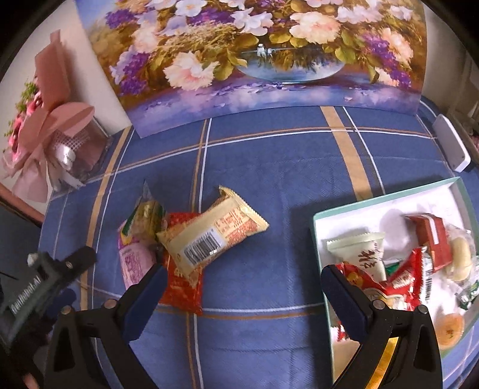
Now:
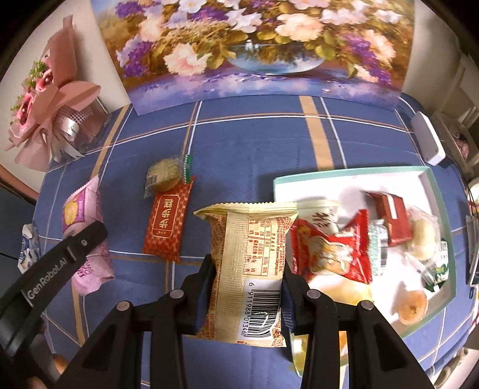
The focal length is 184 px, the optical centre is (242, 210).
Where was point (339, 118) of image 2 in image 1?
[366, 130]
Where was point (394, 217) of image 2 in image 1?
[436, 242]
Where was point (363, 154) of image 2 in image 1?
[397, 170]
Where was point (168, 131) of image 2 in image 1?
[176, 156]
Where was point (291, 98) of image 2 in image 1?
[313, 110]
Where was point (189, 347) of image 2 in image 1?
out of view
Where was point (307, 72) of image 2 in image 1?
[328, 79]
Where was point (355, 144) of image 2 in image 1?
[387, 159]
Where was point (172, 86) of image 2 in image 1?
[176, 103]
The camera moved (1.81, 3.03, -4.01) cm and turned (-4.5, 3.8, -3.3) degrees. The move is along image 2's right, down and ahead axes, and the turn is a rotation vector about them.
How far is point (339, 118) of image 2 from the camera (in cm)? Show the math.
Same point in image 1: (366, 130)
Lens distortion: too large to triangulate
Depth by eye: about 26.8 cm
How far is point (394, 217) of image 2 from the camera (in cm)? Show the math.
Same point in image 1: (436, 242)
Lens distortion: too large to triangulate
Depth by eye: about 17.5 cm
